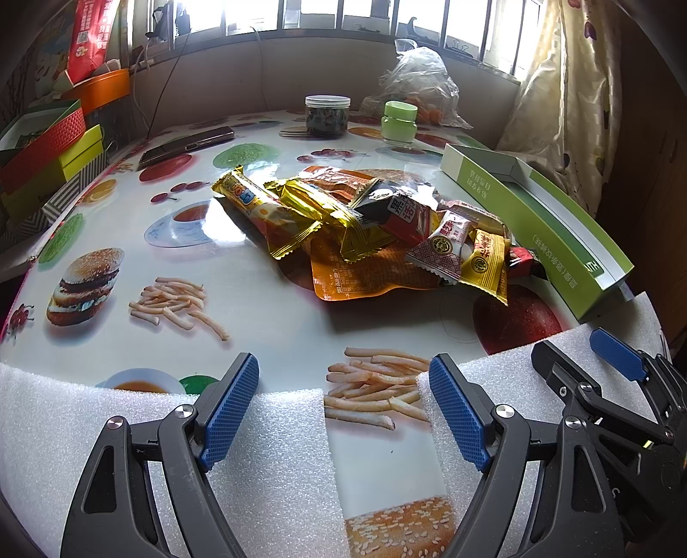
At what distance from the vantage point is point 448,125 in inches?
20.05

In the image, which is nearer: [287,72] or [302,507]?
[302,507]

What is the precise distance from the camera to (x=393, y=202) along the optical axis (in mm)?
152

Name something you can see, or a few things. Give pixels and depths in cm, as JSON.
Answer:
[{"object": "white foam sheet", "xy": [265, 462], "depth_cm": 8.8}, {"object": "printed table", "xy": [240, 309], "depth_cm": 14.1}]

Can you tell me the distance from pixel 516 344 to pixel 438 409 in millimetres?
73

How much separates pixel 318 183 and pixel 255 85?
483 millimetres

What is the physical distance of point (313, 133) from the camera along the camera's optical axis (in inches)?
14.10

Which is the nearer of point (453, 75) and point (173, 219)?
point (173, 219)

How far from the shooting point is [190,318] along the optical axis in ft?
0.440

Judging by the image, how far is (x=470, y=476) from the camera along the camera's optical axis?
86mm

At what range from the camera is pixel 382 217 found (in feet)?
0.508

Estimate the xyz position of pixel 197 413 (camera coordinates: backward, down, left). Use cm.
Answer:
(-6.9, 4.0, 4.6)

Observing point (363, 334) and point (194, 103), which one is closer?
point (363, 334)

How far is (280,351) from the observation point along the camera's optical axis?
0.417ft

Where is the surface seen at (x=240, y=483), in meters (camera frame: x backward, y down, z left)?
(-0.080, 0.079, 0.041)

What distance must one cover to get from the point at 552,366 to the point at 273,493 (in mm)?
148

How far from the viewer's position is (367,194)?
6.25 inches

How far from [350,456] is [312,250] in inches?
4.72
